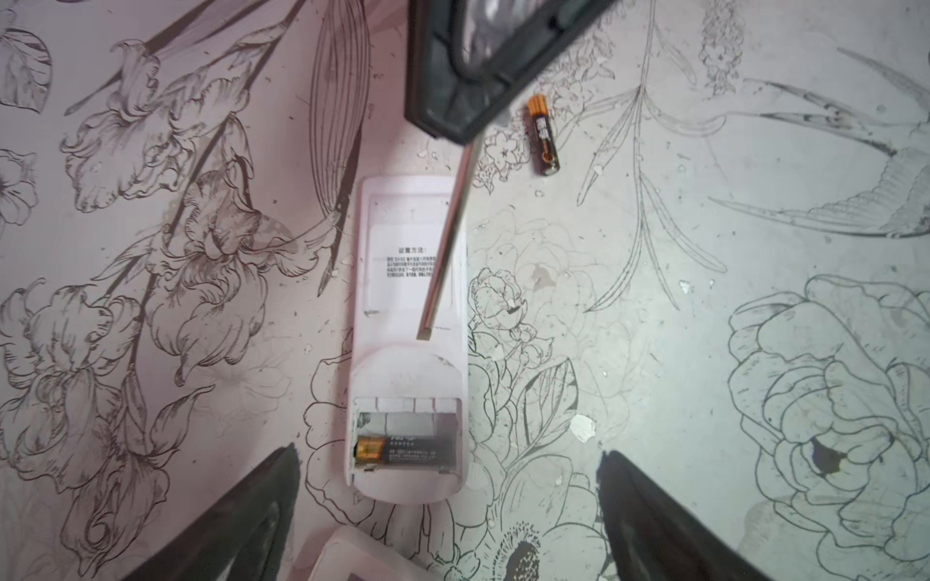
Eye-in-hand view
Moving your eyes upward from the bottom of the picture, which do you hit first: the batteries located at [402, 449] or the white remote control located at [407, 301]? the batteries
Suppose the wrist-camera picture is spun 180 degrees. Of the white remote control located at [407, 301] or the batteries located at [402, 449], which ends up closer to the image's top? the batteries
